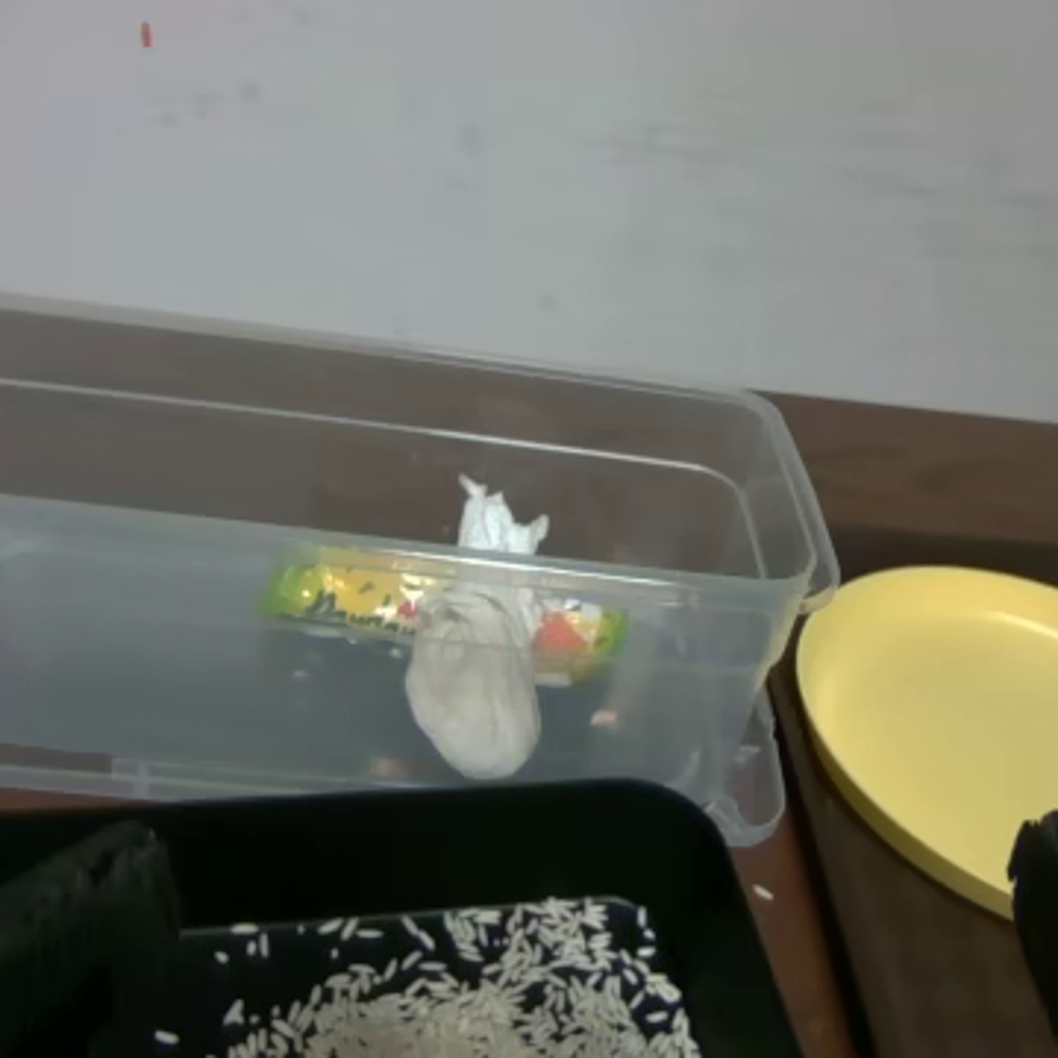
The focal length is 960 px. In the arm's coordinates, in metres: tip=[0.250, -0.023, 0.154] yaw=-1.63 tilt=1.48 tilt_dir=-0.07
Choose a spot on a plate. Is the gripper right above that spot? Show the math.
Plate: at (1009, 706)
Where the gripper would land: below the picture
Gap right in the picture ≈ 0.192 m
Gap up in the picture ≈ 0.221 m
Picture right, in the arm's axes = (cos(yaw), sin(yaw)) = (cos(-1.63), sin(-1.63)) = (-0.059, -0.998)
Picture up, in the arm's axes = (-sin(yaw), cos(yaw)) = (0.998, -0.059)
Move = gap right × picture right + gap up × picture up = 0.192 × (-0.059, -0.998) + 0.221 × (0.998, -0.059) = (0.209, -0.205) m
New position = tip + move = (0.250, -0.023) + (0.209, -0.205) = (0.459, -0.228) m
Distance to move = √(0.209² + (-0.205)²) = 0.293 m
Lined up (within 0.02 m)? 0.293 ≥ 0.02, so no
